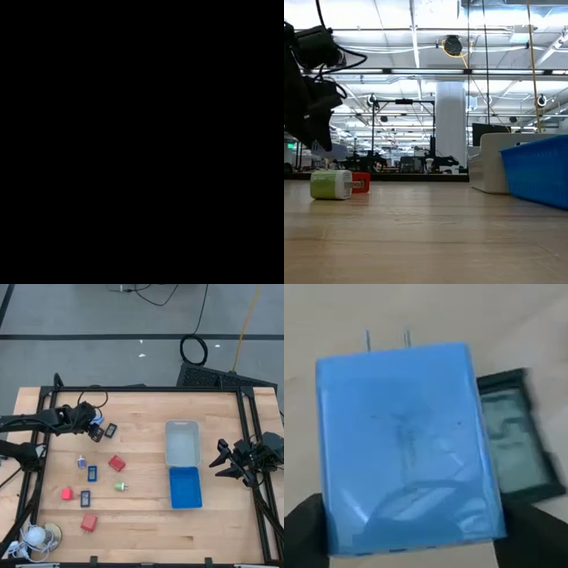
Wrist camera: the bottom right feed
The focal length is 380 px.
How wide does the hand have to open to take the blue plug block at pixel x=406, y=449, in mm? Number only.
43
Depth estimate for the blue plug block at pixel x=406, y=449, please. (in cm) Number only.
9.6
